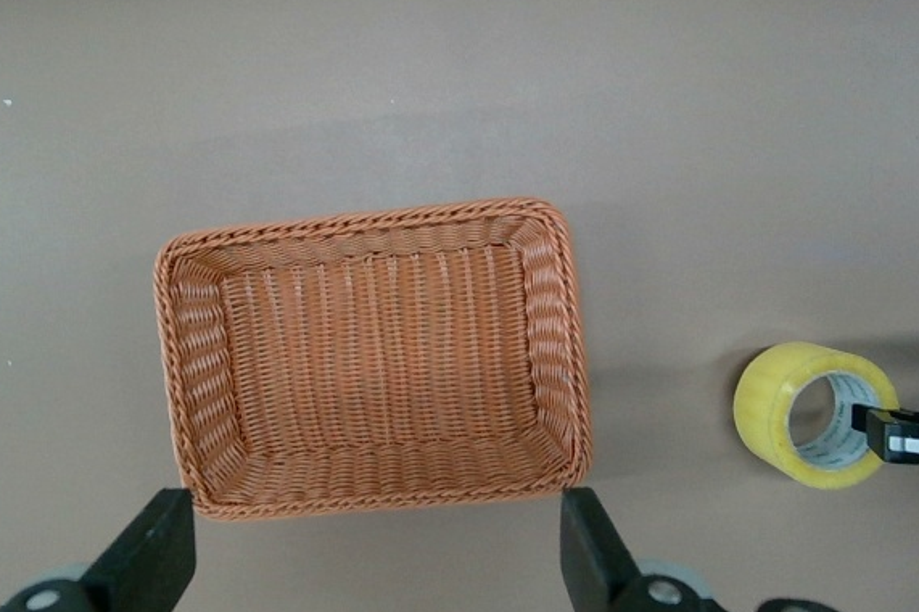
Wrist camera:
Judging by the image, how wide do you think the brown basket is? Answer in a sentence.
I'd estimate 23.1 centimeters.
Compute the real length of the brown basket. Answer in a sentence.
It's 33.1 centimeters long.
